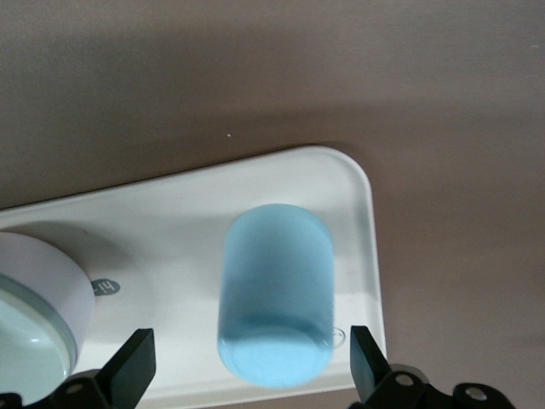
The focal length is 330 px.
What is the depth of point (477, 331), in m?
0.27
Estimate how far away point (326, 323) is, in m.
0.15
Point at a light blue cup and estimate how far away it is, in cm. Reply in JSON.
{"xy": [277, 294], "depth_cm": 15.2}
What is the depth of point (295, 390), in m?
0.30
